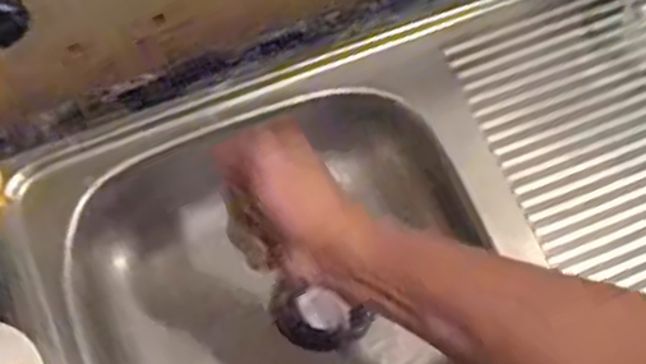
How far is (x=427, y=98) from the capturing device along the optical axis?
2.781 ft

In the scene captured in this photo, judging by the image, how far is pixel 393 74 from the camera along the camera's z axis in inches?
33.48

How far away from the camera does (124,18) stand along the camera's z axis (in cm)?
88.4

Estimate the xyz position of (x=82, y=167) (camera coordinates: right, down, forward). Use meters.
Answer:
(-0.231, -0.012, 0.853)

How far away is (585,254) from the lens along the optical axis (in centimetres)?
90.5

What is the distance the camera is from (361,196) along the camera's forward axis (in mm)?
914

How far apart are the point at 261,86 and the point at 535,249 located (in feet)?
1.039

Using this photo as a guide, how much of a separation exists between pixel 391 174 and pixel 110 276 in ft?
0.985

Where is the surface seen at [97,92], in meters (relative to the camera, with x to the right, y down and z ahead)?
(-0.218, -0.085, 0.869)

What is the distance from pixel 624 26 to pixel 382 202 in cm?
30.9

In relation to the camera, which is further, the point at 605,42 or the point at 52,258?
the point at 605,42

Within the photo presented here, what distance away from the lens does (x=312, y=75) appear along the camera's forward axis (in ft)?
2.867

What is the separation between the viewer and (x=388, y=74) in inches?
33.50

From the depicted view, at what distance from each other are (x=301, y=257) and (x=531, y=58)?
17.40 inches

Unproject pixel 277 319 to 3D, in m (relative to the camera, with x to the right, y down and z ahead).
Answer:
(-0.047, 0.145, 0.895)

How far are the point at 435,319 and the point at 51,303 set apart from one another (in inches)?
16.19

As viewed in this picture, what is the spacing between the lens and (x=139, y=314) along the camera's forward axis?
2.843ft

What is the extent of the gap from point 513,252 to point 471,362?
280mm

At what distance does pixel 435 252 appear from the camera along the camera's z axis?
0.543 m

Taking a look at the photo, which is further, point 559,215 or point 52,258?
point 559,215
